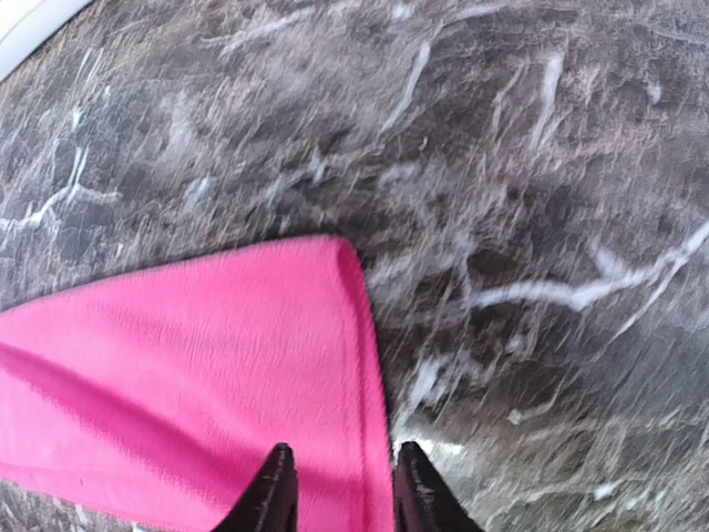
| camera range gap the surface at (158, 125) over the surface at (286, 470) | 8.3 cm |
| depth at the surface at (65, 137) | 18.7 cm |
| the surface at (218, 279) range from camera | 15.4 cm |
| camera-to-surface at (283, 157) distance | 14.7 cm |
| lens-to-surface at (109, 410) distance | 17.2 cm |
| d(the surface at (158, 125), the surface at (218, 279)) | 8.6 cm |
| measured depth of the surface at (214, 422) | 15.4 cm |
